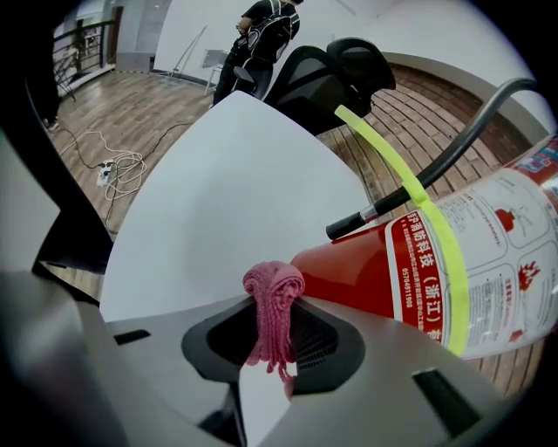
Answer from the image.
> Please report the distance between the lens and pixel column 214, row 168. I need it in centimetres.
approx. 15.5 cm
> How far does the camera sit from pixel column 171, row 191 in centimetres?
approx. 11.9 cm
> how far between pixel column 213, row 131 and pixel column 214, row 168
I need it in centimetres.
approx. 8.5 cm
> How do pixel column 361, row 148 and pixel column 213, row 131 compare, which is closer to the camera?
pixel column 213, row 131
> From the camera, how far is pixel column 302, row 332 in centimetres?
approx. 7.7 cm
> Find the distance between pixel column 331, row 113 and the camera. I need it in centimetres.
approx. 49.0 cm
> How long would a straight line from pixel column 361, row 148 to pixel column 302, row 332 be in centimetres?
approx. 82.8 cm
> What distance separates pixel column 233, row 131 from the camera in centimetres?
approx. 19.6 cm
